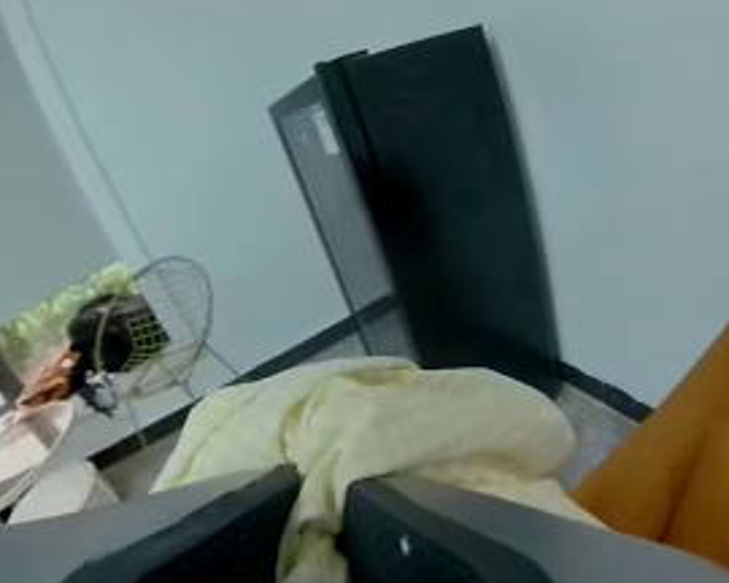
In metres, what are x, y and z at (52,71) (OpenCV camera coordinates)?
(-1.140, -0.816, 1.147)

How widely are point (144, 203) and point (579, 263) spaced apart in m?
1.46

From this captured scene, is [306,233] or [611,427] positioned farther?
[306,233]

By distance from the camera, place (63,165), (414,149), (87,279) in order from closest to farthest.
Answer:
1. (414,149)
2. (63,165)
3. (87,279)

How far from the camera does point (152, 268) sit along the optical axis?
1.48 m

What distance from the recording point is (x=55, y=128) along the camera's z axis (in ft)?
3.96

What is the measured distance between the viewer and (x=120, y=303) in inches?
57.71

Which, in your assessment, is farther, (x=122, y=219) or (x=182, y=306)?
(x=182, y=306)

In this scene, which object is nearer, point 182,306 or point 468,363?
point 468,363

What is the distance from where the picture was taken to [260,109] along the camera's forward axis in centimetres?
148.3

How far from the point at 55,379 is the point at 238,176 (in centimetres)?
117.9

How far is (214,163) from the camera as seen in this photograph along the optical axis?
1.48m

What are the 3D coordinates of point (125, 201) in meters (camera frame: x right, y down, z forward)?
(-0.903, -0.342, 1.381)

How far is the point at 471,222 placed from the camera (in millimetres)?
856

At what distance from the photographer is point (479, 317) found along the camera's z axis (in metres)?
0.93

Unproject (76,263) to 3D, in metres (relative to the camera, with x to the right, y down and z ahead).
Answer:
(-1.154, -0.106, 1.420)

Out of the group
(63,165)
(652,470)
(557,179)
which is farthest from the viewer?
(63,165)

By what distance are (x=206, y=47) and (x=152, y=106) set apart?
0.31 meters

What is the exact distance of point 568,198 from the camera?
0.86m

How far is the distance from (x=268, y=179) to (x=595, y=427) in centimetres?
140.6

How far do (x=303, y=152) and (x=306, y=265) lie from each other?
2.860ft

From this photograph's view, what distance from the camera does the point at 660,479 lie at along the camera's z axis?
1.282 feet

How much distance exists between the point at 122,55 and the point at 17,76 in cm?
44.2
